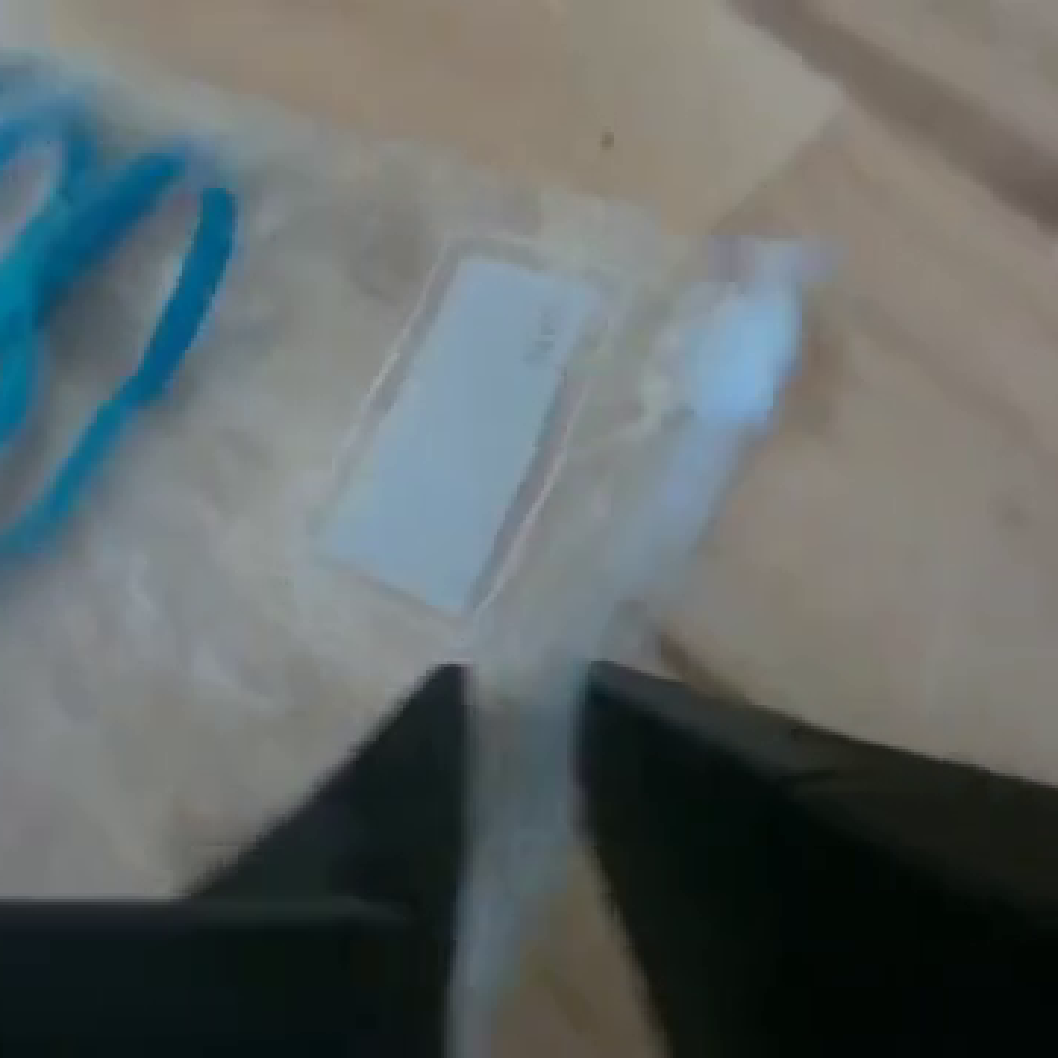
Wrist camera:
Q: Give the pixel coordinates of the white label.
A: (x=456, y=427)
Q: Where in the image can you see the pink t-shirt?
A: Can't see any pink t-shirt
